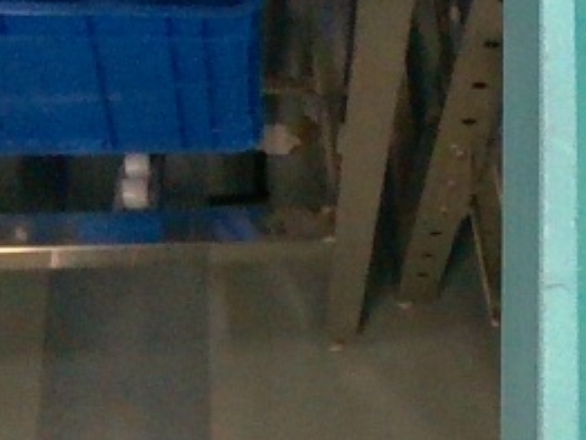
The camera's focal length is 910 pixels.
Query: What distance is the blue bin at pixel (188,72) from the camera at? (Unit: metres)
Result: Depth: 0.823 metres.
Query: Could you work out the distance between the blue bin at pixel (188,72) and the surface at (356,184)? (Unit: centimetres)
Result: The distance is about 17.4 centimetres.
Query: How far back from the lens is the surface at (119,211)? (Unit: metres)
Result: The camera is 0.916 metres from the surface at (119,211).
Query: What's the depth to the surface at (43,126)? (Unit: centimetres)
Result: Roughly 87.3 centimetres from the viewpoint.
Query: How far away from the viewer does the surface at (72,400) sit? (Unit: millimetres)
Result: Approximately 1046 millimetres.
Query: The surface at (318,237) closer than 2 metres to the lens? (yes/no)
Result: Yes
